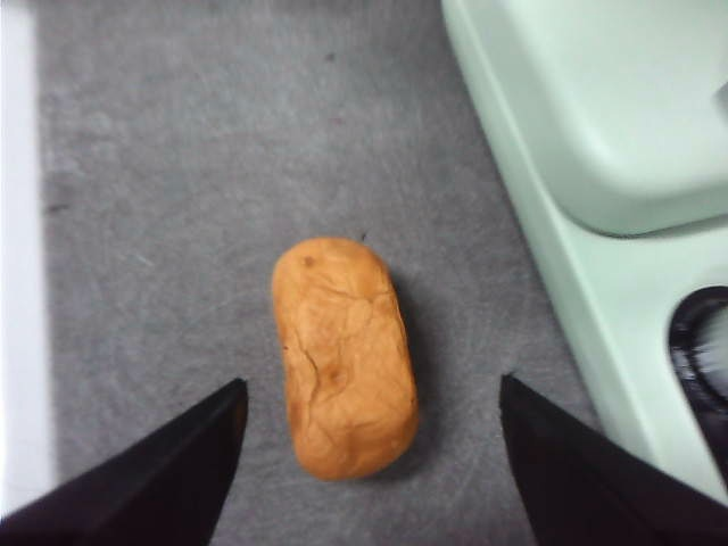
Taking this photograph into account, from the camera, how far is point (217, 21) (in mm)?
286

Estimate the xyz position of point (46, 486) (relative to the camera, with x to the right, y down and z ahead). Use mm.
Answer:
(-126, 83, 198)

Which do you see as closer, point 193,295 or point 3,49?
point 193,295

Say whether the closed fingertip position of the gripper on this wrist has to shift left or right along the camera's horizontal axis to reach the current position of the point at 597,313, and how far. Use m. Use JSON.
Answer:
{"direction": "right", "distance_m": 0.076}

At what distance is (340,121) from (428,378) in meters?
0.138

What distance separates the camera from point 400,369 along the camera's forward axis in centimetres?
17.4

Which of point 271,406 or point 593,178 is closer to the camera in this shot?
point 593,178

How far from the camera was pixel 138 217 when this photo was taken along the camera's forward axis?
0.241m

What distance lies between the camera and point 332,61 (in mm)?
280

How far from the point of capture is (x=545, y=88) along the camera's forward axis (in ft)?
0.585

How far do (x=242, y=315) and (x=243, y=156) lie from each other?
82 millimetres

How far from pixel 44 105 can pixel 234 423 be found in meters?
0.235

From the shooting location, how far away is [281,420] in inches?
8.28

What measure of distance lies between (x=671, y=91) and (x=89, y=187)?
24.7 centimetres

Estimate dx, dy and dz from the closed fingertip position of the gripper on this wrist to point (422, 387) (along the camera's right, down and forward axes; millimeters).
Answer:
(20, 20, 95)

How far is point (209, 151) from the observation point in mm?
255

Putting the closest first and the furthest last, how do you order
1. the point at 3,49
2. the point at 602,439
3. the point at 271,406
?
the point at 602,439 < the point at 271,406 < the point at 3,49

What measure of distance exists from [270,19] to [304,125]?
7.4cm

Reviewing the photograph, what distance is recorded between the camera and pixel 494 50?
205mm

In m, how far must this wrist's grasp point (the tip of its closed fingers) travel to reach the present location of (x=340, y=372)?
0.050

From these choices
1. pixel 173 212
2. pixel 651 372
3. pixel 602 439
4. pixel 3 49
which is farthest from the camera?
pixel 3 49

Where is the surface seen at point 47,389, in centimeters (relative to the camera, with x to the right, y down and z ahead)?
(-13.4, 4.9, 21.1)

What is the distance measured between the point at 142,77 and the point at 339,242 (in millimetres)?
160

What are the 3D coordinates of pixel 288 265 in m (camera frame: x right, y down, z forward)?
(-0.031, -0.002, 0.190)

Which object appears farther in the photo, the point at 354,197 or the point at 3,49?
the point at 3,49

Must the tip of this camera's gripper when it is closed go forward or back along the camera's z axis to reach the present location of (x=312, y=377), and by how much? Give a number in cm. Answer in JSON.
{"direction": "forward", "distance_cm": 4.7}

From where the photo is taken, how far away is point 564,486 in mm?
89
